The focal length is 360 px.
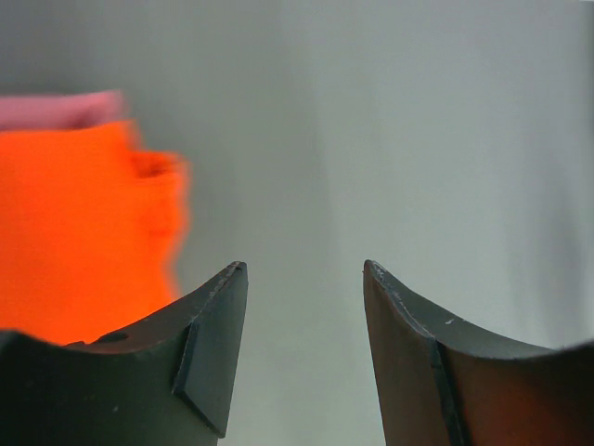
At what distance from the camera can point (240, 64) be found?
0.813ft

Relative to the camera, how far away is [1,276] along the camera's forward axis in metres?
0.166

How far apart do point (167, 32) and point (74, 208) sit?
125 mm

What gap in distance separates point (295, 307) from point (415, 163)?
0.552 ft

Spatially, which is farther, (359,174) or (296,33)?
(359,174)

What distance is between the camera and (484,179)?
1.227 feet

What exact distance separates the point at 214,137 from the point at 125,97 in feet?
0.186

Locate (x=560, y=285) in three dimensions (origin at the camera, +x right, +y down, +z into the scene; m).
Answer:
(0.323, 0.078, 0.448)

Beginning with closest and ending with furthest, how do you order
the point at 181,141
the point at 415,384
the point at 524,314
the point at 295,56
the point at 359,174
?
1. the point at 415,384
2. the point at 181,141
3. the point at 295,56
4. the point at 359,174
5. the point at 524,314

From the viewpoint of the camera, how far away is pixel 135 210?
190 millimetres

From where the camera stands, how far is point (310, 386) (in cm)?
27.7

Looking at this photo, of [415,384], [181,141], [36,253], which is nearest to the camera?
[415,384]

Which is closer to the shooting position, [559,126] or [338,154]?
[338,154]

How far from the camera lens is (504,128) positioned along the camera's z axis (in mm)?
390

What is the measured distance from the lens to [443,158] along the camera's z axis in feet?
1.130

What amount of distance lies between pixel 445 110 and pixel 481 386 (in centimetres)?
34.3

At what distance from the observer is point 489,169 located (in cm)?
37.8

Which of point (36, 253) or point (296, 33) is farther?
point (296, 33)

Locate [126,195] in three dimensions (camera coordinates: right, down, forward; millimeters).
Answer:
(-91, -15, 188)

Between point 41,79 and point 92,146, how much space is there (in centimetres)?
5.5

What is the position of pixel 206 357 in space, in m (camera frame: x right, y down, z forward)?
(-0.024, 0.033, 0.090)

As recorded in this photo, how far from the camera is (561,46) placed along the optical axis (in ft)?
1.456

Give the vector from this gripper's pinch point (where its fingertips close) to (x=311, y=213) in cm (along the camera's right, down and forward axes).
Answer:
(0.6, -2.7, 12.6)

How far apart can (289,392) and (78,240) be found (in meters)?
0.179

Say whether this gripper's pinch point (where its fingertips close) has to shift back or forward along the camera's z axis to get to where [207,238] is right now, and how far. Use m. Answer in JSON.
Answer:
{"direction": "forward", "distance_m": 0.089}

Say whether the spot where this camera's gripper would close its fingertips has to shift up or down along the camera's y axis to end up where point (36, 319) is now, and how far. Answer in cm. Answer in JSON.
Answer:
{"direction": "down", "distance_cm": 2.7}

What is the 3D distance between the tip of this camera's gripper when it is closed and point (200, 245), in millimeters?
110
